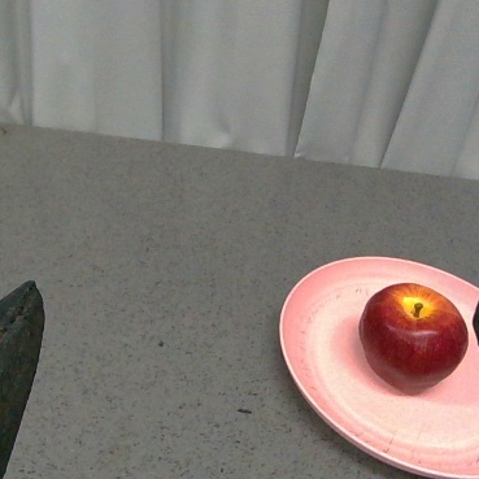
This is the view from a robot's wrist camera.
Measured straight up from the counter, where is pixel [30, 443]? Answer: Roughly 0.0 cm
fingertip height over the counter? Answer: Roughly 27.7 cm
